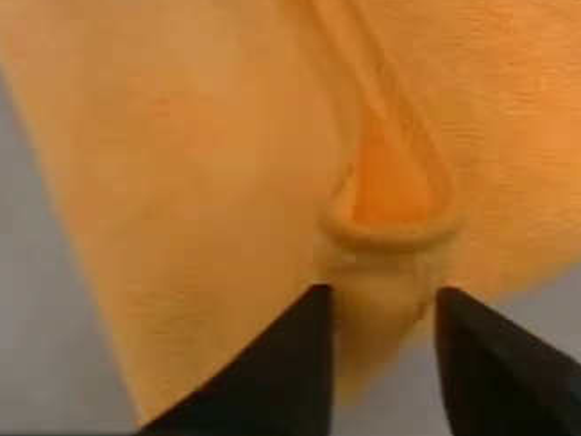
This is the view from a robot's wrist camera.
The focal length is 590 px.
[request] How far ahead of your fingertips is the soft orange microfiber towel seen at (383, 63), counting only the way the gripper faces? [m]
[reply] Looks like 0.045 m.
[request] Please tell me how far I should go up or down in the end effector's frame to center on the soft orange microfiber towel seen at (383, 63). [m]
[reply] Move the gripper 0.040 m up.
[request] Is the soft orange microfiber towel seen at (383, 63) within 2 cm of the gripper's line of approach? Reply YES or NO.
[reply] NO
